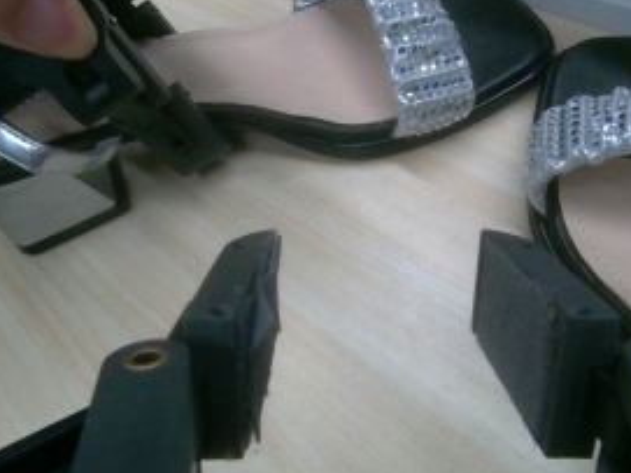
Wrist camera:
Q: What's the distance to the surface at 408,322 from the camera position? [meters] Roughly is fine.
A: 0.17 meters
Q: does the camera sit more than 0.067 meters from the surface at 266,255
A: Yes
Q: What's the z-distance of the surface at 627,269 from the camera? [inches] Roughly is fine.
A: 6 inches
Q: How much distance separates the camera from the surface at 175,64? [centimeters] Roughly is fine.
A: 21 centimeters
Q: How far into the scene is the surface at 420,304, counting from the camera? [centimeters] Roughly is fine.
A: 17 centimeters
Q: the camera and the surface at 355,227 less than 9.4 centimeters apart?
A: No
